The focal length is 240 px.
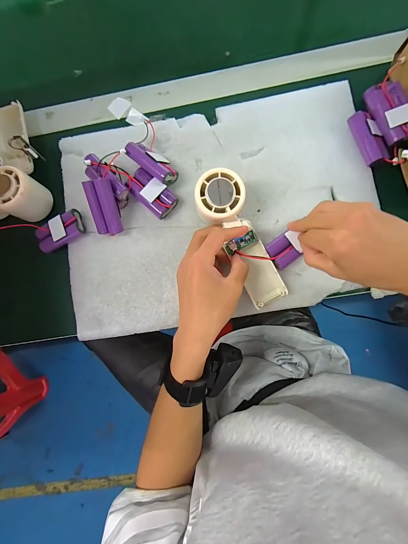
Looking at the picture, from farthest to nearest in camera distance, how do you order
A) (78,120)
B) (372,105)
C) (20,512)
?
(20,512) → (78,120) → (372,105)

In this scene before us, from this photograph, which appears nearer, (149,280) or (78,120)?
(149,280)

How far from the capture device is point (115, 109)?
1.131 ft

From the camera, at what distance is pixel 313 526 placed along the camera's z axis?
16.9cm

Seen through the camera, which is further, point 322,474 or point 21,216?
point 21,216

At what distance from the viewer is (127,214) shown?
32.3 cm

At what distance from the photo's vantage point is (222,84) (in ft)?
1.149

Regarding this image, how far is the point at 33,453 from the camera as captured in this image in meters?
1.009

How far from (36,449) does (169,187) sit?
50.55 inches

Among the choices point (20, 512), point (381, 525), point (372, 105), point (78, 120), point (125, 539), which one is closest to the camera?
point (381, 525)

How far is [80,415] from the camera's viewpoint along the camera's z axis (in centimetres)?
105.6

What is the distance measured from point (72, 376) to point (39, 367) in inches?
5.66

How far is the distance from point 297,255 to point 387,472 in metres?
0.197

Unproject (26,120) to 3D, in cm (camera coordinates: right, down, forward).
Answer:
(-25.6, -22.0, 34.5)

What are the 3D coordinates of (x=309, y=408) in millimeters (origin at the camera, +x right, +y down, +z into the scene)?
(132, 171, 298)

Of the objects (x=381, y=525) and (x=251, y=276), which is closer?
(x=381, y=525)

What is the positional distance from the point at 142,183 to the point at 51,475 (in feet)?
4.470

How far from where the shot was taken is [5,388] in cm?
92.0

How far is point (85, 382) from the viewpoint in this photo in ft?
3.576

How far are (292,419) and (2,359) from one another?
1.209 metres

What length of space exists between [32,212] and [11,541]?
60.61 inches

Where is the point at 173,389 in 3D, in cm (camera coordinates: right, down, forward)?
(-3.3, 12.8, 26.0)

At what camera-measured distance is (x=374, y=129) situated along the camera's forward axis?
0.294m
